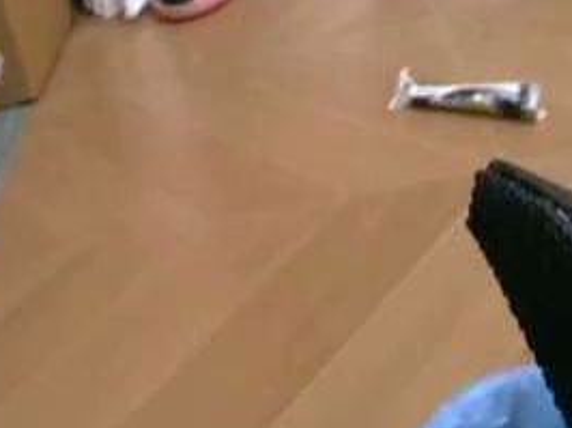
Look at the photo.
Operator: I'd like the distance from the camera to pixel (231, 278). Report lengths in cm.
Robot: 89.4
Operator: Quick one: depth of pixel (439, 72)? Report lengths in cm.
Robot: 115.6
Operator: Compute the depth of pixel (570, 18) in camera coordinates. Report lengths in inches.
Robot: 47.2
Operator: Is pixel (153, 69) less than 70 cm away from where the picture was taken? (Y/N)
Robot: N
